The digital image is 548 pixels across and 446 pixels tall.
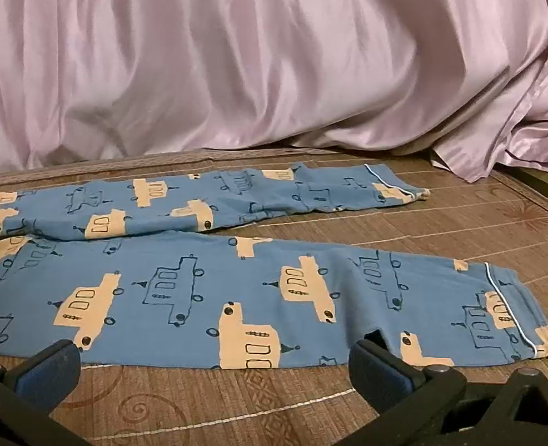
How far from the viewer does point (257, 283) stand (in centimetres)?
31.8

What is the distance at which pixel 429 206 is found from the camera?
540 mm

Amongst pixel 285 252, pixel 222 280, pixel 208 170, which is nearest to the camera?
pixel 222 280

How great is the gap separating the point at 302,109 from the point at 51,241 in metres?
0.447

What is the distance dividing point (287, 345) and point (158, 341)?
8.1cm

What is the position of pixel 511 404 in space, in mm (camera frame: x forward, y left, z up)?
(68, -49, -34)

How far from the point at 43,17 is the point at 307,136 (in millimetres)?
476

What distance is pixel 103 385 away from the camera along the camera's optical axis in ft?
0.686

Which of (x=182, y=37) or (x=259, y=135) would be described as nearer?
(x=182, y=37)

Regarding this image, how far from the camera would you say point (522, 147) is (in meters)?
0.685

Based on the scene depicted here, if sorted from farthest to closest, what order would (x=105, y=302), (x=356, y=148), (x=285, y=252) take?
(x=356, y=148) → (x=285, y=252) → (x=105, y=302)

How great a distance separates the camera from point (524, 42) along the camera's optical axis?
588 mm

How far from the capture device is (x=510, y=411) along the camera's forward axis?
6.7 cm

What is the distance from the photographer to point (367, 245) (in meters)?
0.428

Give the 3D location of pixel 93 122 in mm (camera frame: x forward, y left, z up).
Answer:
(586, 273, 159)

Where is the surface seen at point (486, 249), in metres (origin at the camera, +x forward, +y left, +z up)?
(0.438, -0.247, -0.027)

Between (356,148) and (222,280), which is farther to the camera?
(356,148)

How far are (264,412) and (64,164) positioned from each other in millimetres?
552

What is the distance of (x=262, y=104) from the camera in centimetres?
66.2

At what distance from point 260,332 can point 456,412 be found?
0.645 ft

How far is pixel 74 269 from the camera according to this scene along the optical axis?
0.308m

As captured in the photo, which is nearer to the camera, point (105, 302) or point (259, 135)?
point (105, 302)

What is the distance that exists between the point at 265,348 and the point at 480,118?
1.996 ft
